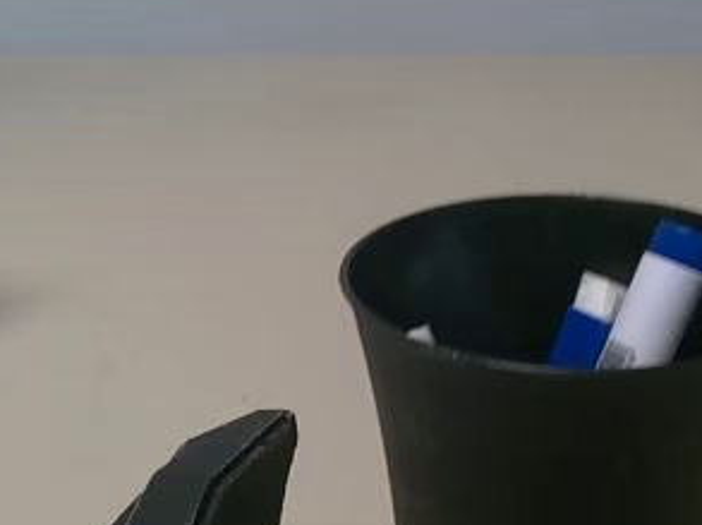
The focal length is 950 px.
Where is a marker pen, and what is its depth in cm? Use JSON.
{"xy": [674, 272], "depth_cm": 18.5}
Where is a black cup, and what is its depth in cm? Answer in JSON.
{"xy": [561, 495], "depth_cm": 15.4}
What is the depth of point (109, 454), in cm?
33.1
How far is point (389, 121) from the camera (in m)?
0.771
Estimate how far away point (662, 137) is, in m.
0.724
